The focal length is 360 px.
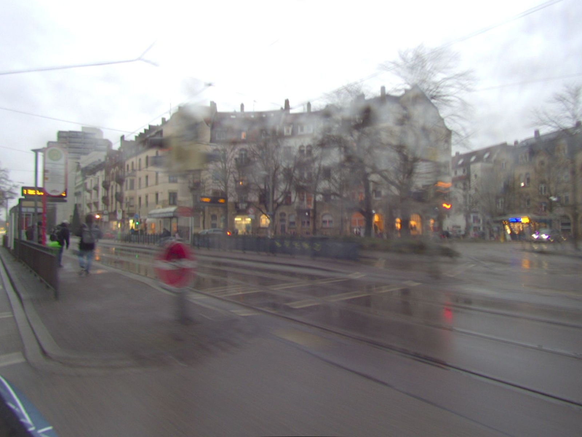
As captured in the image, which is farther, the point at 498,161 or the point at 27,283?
the point at 498,161

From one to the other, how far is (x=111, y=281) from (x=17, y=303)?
113 inches

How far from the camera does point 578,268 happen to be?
2220cm

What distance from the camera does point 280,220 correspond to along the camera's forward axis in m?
57.2

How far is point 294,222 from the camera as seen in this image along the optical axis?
56.6 metres

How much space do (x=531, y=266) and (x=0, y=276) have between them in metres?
28.6

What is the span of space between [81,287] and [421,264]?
14.5m

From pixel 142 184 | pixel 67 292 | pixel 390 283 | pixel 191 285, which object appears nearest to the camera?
pixel 67 292

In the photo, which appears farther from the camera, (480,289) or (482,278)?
(482,278)

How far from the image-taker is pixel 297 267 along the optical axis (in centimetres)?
1389

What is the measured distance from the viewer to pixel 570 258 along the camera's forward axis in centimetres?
1963

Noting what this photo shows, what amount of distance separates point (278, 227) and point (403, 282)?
47.3 metres

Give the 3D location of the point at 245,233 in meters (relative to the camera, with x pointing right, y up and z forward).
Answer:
(-7.16, -2.32, 58.39)

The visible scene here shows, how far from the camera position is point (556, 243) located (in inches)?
975

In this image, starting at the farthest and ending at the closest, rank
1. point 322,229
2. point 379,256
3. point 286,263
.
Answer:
point 322,229 → point 379,256 → point 286,263

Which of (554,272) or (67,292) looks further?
(554,272)

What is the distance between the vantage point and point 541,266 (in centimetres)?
2354

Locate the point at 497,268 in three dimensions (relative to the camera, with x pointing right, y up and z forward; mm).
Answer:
(8575, -1999, 14770)

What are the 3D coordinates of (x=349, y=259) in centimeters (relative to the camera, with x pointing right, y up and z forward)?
(224, -153, 1384)

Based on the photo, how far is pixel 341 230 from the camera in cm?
4882

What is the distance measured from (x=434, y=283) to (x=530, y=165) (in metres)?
64.5

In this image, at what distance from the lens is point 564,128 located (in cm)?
2417

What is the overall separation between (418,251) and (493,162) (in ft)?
210
